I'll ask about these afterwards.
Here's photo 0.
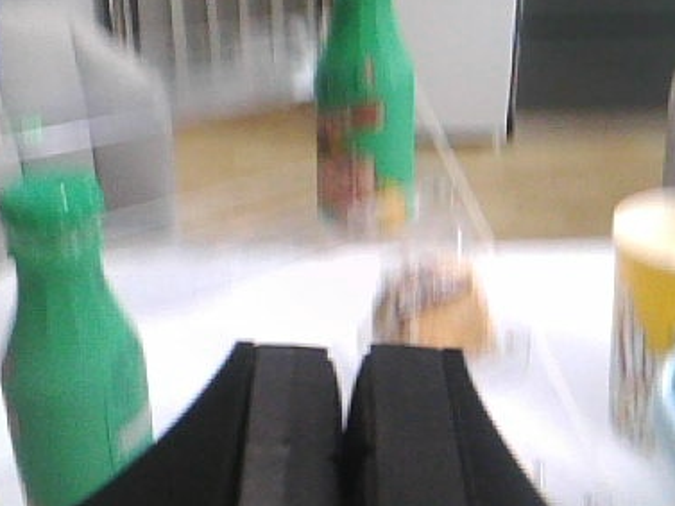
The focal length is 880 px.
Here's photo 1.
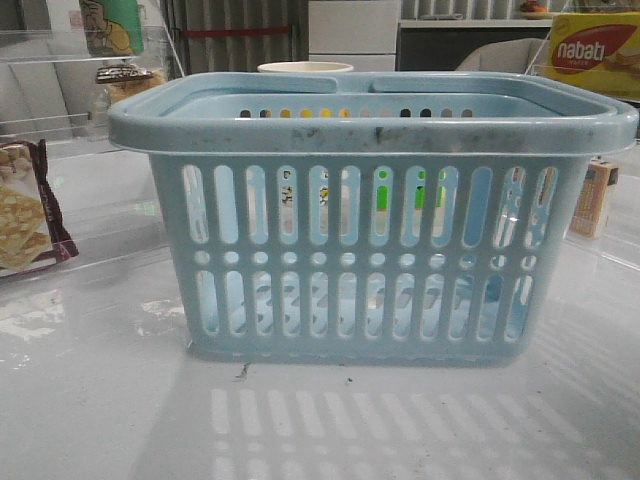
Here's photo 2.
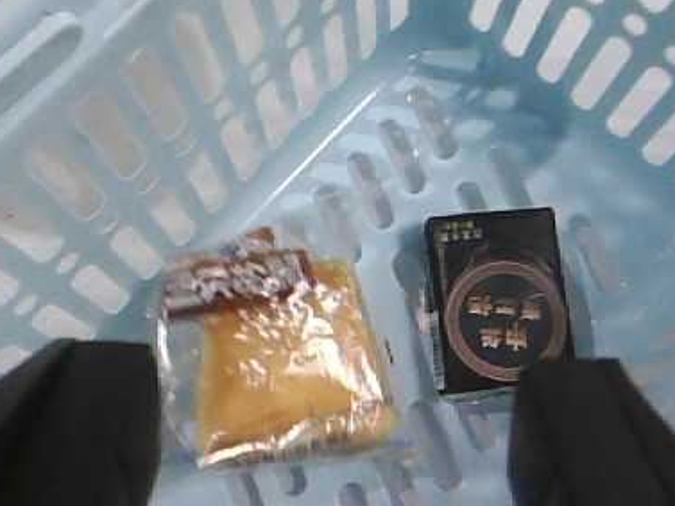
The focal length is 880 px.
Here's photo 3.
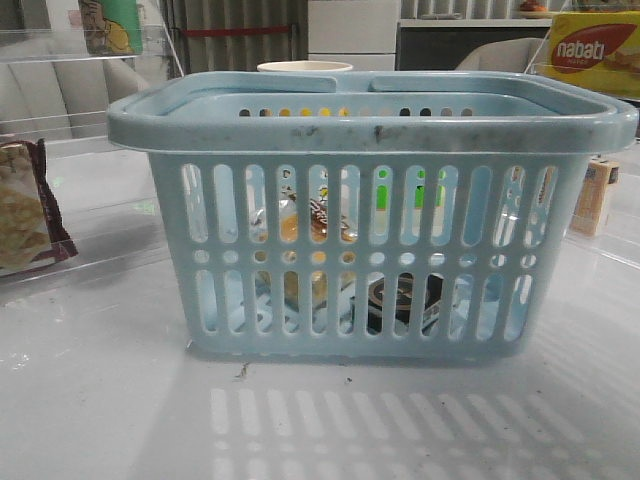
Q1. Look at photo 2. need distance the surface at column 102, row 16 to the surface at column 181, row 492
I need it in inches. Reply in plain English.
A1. My estimate is 8.1 inches.

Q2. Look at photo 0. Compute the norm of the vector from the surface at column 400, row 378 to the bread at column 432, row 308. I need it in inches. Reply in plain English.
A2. That's roughly 17.9 inches.

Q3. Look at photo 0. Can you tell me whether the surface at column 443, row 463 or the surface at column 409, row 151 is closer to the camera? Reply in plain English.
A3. I'd say the surface at column 443, row 463.

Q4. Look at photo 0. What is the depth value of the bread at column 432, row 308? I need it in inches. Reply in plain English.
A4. 21.8 inches or so.

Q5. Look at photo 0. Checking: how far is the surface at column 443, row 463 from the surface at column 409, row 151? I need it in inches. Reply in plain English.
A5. It comes to 18.7 inches.

